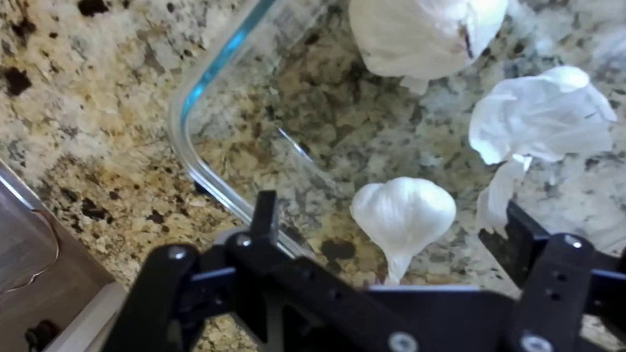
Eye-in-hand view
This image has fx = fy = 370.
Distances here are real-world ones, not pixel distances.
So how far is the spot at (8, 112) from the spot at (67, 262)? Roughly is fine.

The spot at (8, 112) and the spot at (67, 262) sit about 70 inches from each other.

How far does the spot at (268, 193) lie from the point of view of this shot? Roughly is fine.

The camera sees the spot at (268, 193) at a depth of 6 inches.

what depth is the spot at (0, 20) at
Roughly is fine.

The spot at (0, 20) sits 8 inches from the camera.

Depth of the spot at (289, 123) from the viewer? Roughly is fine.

The distance between the lens and the spot at (289, 123) is 8 inches.

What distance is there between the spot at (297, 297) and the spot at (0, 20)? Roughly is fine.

As the crow flies, the spot at (297, 297) to the spot at (0, 20) is 10 inches.

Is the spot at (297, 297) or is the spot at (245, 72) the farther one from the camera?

Out of the spot at (297, 297) and the spot at (245, 72), the one further from the camera is the spot at (245, 72).

